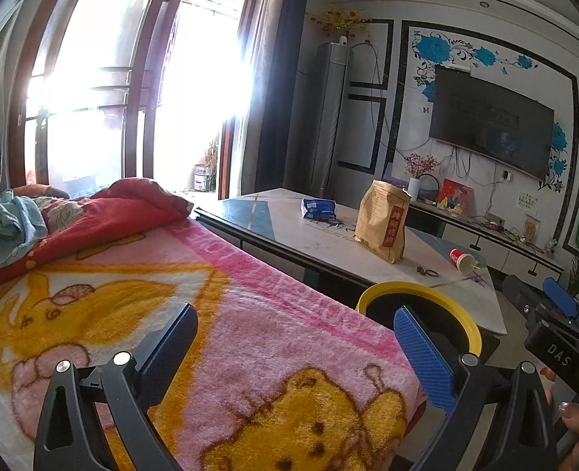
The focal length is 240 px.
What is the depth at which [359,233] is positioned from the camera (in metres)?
0.887

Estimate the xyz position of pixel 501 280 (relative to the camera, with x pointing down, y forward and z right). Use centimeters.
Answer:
(37.0, 144.0, 178.4)

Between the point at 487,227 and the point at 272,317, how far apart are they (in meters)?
2.129

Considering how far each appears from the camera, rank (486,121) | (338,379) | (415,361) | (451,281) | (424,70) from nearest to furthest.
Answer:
(415,361) < (338,379) < (451,281) < (486,121) < (424,70)

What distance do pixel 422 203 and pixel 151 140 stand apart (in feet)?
7.209

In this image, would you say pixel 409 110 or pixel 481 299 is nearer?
pixel 481 299

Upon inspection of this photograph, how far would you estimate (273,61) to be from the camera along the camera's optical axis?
5.199 ft

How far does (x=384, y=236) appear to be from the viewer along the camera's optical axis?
0.779 metres

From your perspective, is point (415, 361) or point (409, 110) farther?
point (409, 110)

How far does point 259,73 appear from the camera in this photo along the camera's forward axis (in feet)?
5.115

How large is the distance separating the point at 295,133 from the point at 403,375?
7.362 feet

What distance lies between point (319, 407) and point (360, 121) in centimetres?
254.7

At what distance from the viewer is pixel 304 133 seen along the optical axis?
2190mm

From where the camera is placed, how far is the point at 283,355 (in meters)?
0.246

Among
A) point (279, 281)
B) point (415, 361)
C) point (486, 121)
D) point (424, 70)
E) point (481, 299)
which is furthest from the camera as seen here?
point (424, 70)

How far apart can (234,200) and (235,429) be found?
1174 mm

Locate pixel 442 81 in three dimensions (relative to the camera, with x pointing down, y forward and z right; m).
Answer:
(-1.432, 1.576, 1.390)

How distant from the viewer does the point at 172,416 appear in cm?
15.2

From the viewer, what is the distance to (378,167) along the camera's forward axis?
7.471 feet

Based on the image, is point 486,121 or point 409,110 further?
point 409,110

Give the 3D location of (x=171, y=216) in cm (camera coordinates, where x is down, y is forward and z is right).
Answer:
(-4.4, 51.8, -27.5)

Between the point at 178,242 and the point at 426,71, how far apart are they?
2.553 meters

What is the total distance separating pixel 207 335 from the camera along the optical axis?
254 mm
